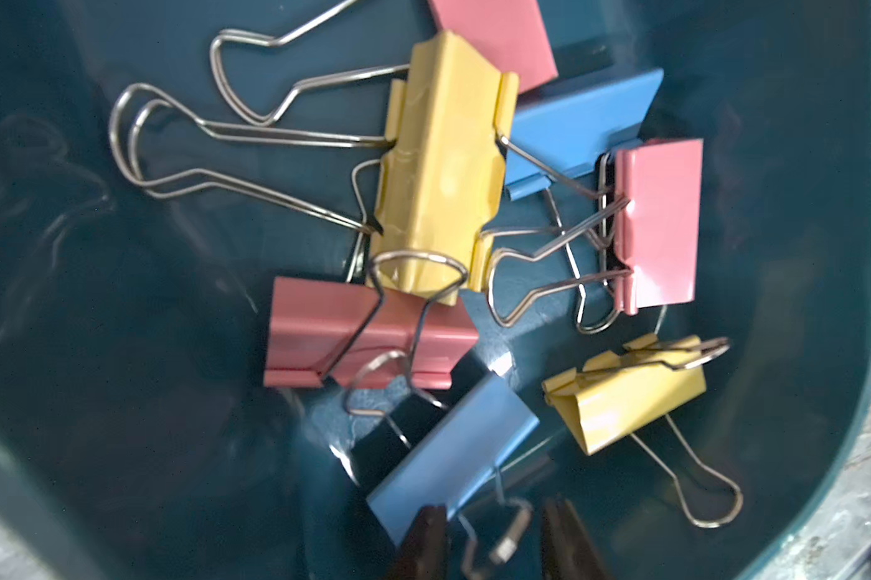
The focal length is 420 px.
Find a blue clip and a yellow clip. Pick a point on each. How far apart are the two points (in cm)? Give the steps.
Blue clip: at (486, 425), depth: about 12.2 cm
Yellow clip: at (452, 104), depth: about 8.8 cm
Gap across the image: about 7.4 cm
Depth gap = 12.2 - 8.8 = 3.4 cm
Straight-line distance = sqrt(gap across the image^2 + depth gap^2) = sqrt(7.4^2 + 3.4^2) = 8.1 cm
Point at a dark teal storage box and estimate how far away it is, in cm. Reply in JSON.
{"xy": [88, 296], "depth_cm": 7.2}
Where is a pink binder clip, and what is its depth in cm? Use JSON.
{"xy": [652, 208], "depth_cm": 12.8}
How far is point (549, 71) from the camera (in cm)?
10.5
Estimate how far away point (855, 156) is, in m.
0.097
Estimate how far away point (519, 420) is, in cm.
12.4
